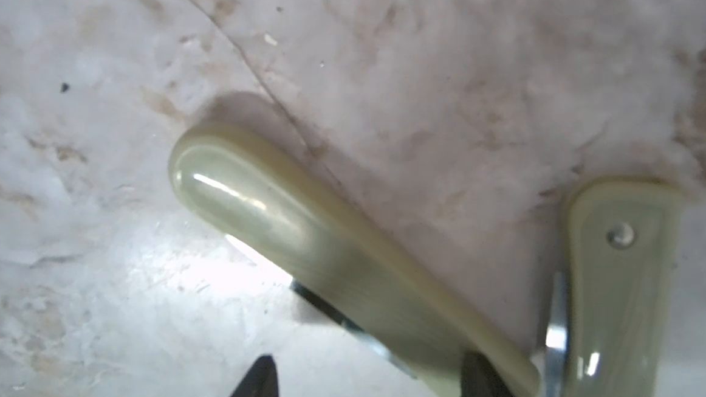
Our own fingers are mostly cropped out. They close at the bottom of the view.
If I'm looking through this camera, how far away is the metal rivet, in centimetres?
The depth is 9 cm.
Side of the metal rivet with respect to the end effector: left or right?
Confirmed: right.
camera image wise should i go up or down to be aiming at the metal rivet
It has to go up to point at the metal rivet.
